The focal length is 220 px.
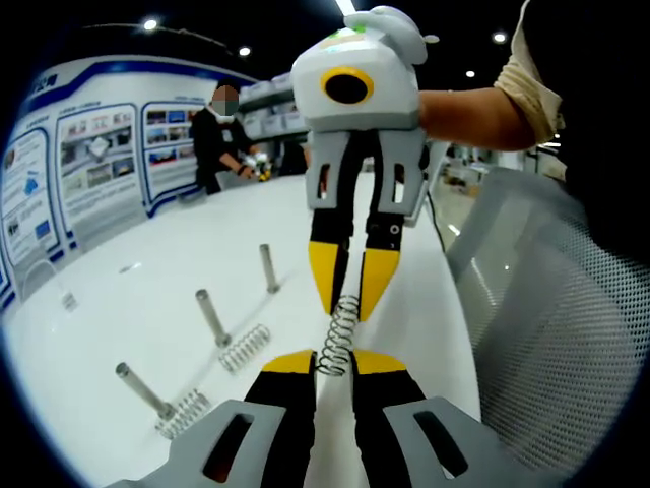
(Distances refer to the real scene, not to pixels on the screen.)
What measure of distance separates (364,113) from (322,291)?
114mm

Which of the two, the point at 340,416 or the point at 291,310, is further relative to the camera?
the point at 291,310

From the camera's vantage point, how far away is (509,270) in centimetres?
20.0

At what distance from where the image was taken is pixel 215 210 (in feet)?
2.336

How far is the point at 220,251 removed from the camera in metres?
0.369

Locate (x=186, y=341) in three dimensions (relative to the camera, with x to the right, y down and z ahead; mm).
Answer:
(-144, 93, 169)

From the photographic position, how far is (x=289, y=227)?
1.536 feet

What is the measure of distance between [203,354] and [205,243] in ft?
1.044

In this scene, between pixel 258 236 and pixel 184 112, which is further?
pixel 184 112

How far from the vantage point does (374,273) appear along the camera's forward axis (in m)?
0.123

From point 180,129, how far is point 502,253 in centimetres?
277.5

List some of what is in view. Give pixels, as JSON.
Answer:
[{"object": "held spring", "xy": [340, 329]}]

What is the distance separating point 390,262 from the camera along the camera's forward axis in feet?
0.392

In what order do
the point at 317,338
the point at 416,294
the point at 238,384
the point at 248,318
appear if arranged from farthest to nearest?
the point at 416,294
the point at 248,318
the point at 317,338
the point at 238,384

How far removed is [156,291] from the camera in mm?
248

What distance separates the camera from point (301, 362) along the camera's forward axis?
3.53 inches

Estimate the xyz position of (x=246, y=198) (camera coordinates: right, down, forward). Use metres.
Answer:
(-0.361, -0.222, 0.880)

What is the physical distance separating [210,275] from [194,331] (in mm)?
124
